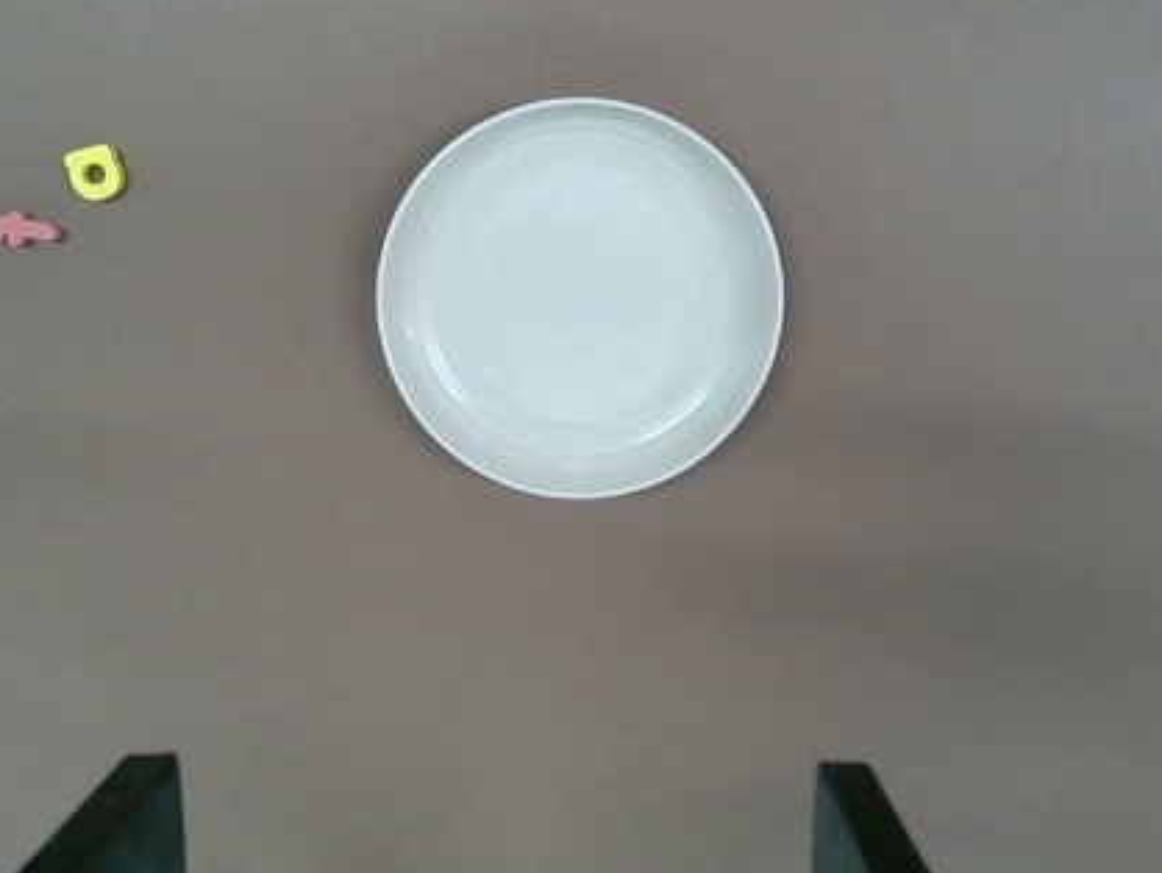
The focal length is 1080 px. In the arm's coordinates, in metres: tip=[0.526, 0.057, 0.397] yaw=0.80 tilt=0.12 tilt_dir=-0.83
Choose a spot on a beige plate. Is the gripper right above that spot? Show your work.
Beige plate: pixel (576, 298)
Going straight down, the gripper lands at: (555, 328)
Gap right in the picture ≈ 0.011 m
Gap up in the picture ≈ 0.016 m
Picture right, in the arm's axes = (cos(yaw), sin(yaw)) = (cos(0.80), sin(0.80)) = (0.697, 0.717)
Picture up, in the arm's axes = (-sin(yaw), cos(yaw)) = (-0.717, 0.697)
Move = gap right × picture right + gap up × picture up = 0.011 × (0.697, 0.717) + 0.016 × (-0.717, 0.697) = (-0.004, 0.019) m
Goal = tip + move = (0.526, 0.057) + (-0.004, 0.019) = (0.522, 0.076) m
Distance to move = √((-0.004)² + 0.019²) = 0.019 m
Lined up (within 0.02 m)? 0.019 < 0.02, so yes
